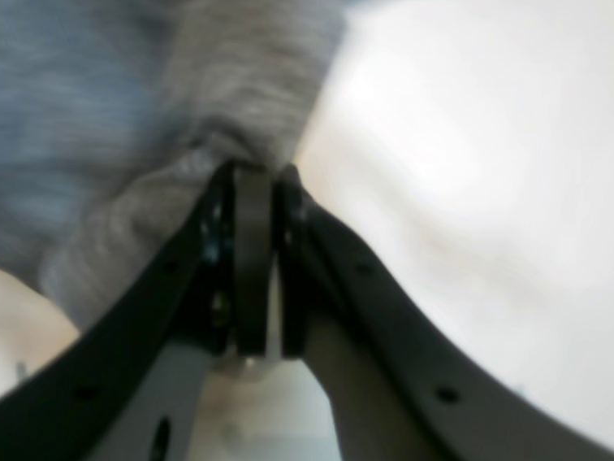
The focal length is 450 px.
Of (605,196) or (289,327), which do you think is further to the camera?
(605,196)

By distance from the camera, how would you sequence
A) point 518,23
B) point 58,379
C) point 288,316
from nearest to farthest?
1. point 58,379
2. point 288,316
3. point 518,23

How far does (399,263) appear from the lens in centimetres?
14.3

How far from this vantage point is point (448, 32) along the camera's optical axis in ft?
0.432

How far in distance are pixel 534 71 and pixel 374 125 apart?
47mm

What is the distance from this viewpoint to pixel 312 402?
0.151 meters

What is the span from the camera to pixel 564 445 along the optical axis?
0.052 m

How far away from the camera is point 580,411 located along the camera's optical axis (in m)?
0.155

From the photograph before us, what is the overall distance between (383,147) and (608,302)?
0.283ft

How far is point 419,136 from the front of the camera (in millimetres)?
136

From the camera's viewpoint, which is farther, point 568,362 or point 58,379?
point 568,362

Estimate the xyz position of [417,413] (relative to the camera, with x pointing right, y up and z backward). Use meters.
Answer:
(0.013, -0.022, -0.055)

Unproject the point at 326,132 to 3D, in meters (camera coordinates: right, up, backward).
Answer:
(0.006, 0.029, -0.135)

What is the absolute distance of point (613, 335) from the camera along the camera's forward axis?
15.0cm

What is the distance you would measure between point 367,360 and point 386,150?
0.084 meters

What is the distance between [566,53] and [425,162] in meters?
0.048

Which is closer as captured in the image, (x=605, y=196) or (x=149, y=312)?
(x=149, y=312)

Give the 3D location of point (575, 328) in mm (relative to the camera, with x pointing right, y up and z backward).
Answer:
(85, -31, -149)

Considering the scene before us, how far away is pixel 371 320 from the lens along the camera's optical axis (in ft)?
0.231

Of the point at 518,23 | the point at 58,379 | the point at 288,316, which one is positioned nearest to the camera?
the point at 58,379

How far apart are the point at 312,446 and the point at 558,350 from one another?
3.42 inches

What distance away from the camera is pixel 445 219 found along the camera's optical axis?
0.463ft
